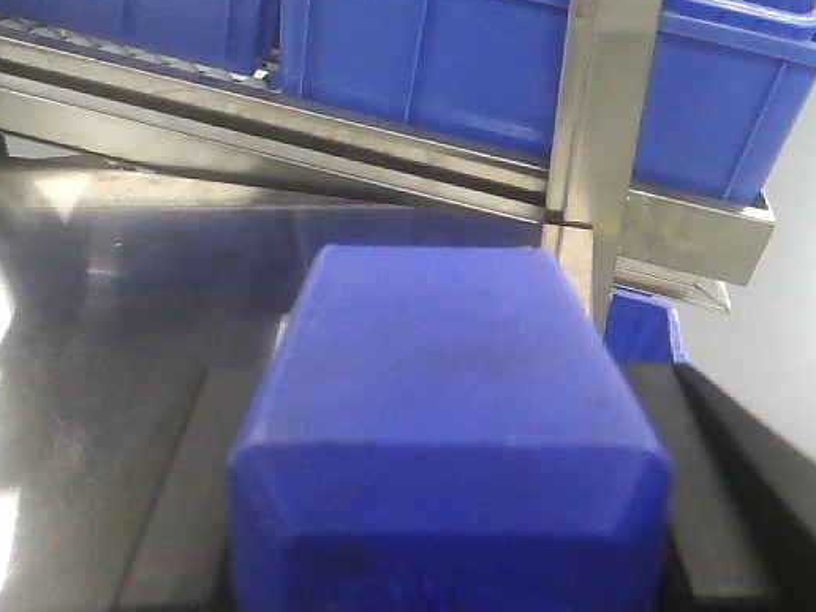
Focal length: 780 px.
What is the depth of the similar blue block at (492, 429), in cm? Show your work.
Physical span ≈ 4.0 cm
Opposite edges: (242, 429), (650, 429)
Span in the image = 650 - 242 = 408 px
Distance from the camera = focal length · physical span / span in the image = 780 · 4.0 / 408 = 7.6 cm
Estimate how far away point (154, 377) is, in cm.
46.4
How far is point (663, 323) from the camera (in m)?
1.158
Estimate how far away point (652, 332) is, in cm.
116.9
